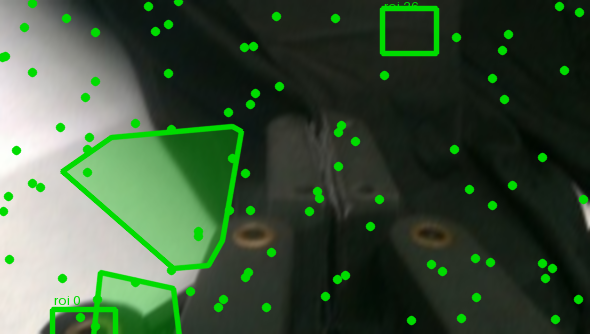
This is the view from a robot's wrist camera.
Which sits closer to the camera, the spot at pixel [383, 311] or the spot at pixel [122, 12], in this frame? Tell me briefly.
The spot at pixel [383, 311] is closer to the camera.

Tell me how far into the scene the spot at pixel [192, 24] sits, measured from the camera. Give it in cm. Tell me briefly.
Roughly 13 centimeters from the viewpoint.

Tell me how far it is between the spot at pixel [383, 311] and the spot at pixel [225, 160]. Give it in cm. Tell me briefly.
They're about 6 centimeters apart.

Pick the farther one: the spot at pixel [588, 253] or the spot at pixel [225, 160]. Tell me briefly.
My answer is the spot at pixel [588, 253].

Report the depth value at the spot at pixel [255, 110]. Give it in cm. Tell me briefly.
13 centimeters or so.

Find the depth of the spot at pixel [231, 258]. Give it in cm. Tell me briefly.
7 centimeters, roughly.

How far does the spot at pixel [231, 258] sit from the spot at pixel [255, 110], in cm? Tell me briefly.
I'd say 7 centimeters.

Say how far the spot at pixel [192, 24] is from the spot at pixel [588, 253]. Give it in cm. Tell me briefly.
Estimated: 15 centimeters.

